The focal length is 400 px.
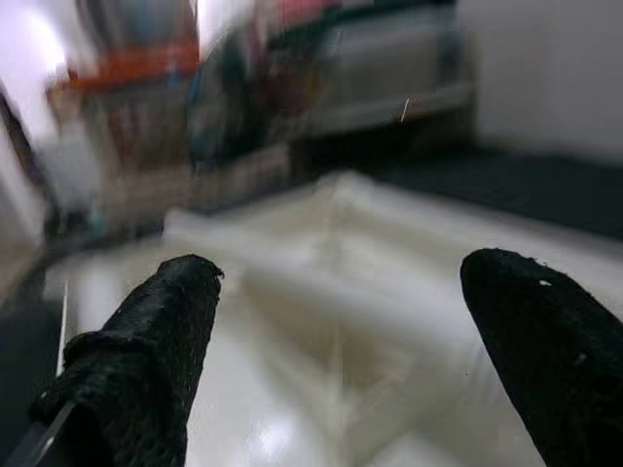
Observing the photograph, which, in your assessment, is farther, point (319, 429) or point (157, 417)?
point (319, 429)

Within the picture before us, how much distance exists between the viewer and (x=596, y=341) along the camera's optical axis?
62 millimetres

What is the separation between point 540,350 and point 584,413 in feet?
0.04

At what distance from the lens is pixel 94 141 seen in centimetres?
95.9

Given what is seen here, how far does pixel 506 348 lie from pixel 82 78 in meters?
1.09

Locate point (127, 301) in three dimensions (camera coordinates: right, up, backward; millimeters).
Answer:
(-37, -13, -78)

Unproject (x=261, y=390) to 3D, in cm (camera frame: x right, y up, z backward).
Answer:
(-3.3, -9.1, -23.4)

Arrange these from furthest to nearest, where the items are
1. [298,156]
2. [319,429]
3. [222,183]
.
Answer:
[222,183] → [298,156] → [319,429]

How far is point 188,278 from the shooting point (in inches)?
3.37

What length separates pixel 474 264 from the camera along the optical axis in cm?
9.8

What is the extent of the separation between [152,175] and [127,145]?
9.1cm

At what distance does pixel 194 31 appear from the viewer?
1.01 m

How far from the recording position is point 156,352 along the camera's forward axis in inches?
2.46

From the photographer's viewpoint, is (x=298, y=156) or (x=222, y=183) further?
(x=222, y=183)

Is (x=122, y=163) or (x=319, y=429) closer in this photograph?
(x=319, y=429)

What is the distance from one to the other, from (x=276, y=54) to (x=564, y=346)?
88.0 centimetres

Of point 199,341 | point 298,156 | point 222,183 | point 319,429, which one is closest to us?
point 199,341

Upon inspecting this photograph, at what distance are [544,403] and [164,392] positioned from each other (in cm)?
6.5

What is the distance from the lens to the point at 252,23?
3.336 ft

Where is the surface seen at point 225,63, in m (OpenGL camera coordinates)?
(-0.229, 0.424, -0.989)

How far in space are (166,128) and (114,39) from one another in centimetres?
24.3

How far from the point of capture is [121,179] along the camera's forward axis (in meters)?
1.00

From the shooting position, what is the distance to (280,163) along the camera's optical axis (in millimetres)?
1067
